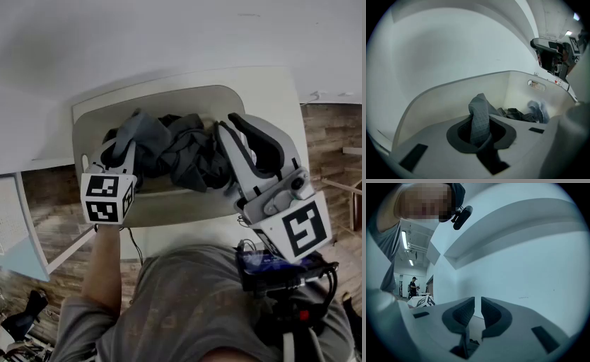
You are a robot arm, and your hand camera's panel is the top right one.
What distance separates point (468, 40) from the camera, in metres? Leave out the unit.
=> 0.182
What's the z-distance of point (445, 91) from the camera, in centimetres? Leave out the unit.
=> 21.7
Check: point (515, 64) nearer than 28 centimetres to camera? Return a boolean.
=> false
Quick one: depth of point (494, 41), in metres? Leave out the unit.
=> 0.252
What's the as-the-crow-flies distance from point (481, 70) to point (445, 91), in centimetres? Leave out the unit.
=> 21.3
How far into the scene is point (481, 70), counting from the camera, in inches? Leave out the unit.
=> 11.1
